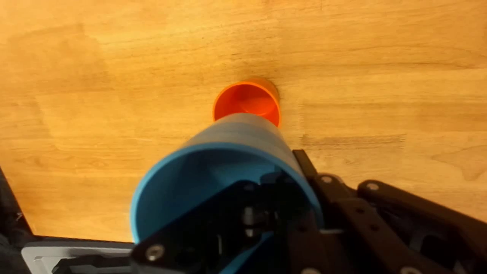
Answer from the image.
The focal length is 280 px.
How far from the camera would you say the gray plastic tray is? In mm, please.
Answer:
1151 mm
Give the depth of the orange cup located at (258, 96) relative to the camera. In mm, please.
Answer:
382 mm
